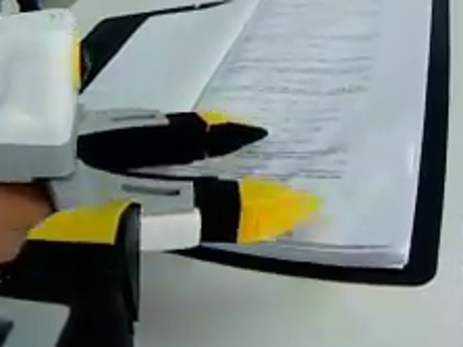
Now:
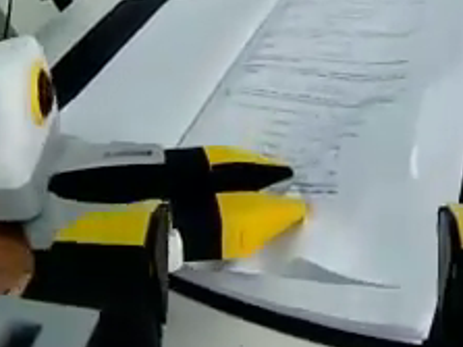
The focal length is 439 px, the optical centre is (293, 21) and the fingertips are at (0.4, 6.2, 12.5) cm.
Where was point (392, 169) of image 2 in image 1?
[363, 147]
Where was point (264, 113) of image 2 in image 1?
[249, 104]
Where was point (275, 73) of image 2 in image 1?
[256, 72]
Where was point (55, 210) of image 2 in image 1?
[81, 174]
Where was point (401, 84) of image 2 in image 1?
[368, 76]
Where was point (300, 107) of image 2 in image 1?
[280, 97]
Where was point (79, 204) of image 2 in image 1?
[100, 173]
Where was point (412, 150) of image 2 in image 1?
[377, 132]
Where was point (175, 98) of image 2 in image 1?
[168, 98]
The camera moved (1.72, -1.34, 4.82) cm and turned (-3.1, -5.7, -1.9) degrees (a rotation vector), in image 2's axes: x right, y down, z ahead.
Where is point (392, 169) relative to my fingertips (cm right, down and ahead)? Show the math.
Same point in image 1: (363, 147)
Lens distortion: too large to triangulate
Estimated depth ≈ 21.1 cm
Right of the camera ≈ 5.0 cm
Down from the camera ≈ 7.6 cm
From the fingertips = (right, down, depth) - fingertips = (5.0, 7.6, 21.1) - (0.4, 6.2, 12.5) = (4.6, 1.4, 8.6) cm
Between the fingers? no
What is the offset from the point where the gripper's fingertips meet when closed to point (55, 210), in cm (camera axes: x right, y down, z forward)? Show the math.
Same point in image 1: (81, 174)
Lens distortion: too large to triangulate
Estimated depth ≈ 16.3 cm
Right of the camera ≈ -10.7 cm
Down from the camera ≈ 8.5 cm
From the fingertips = (right, down, depth) - fingertips = (-10.7, 8.5, 16.3) - (0.4, 6.2, 12.5) = (-11.1, 2.3, 3.8) cm
Between the fingers? no
